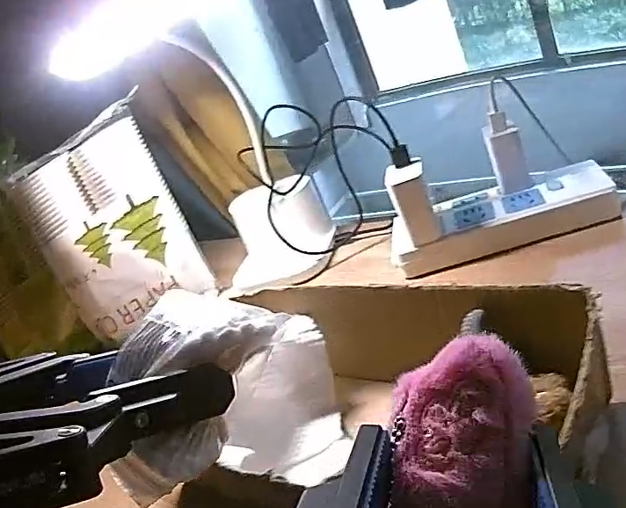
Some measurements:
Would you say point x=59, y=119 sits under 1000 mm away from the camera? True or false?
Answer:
True
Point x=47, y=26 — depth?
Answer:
Approx. 53 cm
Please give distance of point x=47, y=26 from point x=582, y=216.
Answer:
Approx. 59 cm
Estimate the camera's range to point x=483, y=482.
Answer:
Approx. 10 cm
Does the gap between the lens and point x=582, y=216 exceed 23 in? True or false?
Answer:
False
